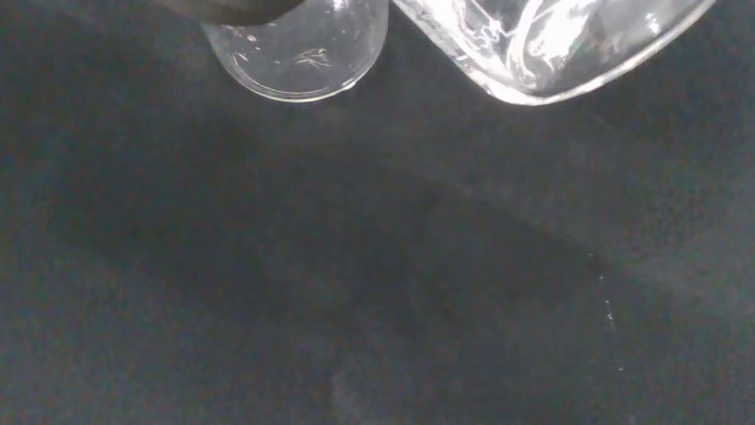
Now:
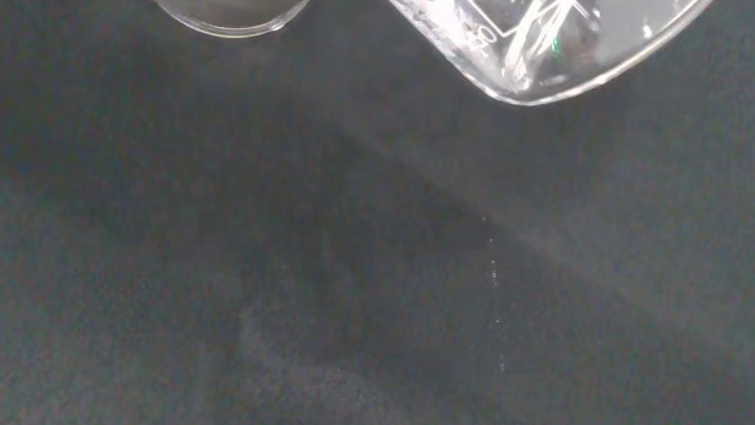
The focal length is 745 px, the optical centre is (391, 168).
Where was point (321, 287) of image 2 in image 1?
[414, 341]
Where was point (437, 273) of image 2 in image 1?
[542, 318]
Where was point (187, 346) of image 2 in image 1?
[280, 412]
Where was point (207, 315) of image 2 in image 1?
[297, 379]
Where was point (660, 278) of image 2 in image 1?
out of view
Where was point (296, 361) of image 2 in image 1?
[394, 424]
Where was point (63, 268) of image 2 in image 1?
[156, 340]
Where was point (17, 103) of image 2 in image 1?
[111, 187]
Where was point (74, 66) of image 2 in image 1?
[161, 147]
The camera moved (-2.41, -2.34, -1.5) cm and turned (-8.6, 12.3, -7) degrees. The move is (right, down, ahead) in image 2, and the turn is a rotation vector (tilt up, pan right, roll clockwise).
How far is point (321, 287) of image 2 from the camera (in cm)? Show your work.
Same point in image 1: (414, 341)
Lens distortion: small
With the camera's turn undone = (414, 341) rotated by (8.6, -12.3, 7) degrees = (239, 220)
Shift in x = 239 - 321 = -82 px
Pixels from centre = 239 - 391 = -152 px
Depth = (focal length × move right - pixels from centre × move ahead) / shift = (745 × (-2.41) - (-152) × (-1.5)) / (-82) = (-1795.45 - 228) / (-82) = -2023.45 / (-82) = 24.7 cm
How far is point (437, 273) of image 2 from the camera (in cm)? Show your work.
Same point in image 1: (542, 318)
Lens distortion: small
With the camera's turn undone = (542, 318) rotated by (8.6, -12.3, 7) degrees = (367, 209)
Shift in x = 367 - 437 = -70 px
Pixels from centre = 367 - 391 = -24 px
Depth = (focal length × move right - pixels from centre × move ahead) / shift = (745 × (-2.41) - (-24) × (-1.5)) / (-70) = (-1795.45 - 36) / (-70) = -1831.45 / (-70) = 26.2 cm
